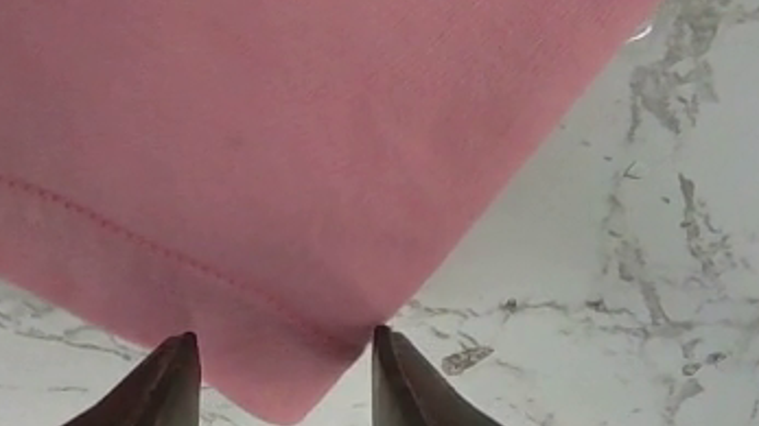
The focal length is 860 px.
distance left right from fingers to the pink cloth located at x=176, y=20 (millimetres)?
left 15 millimeters
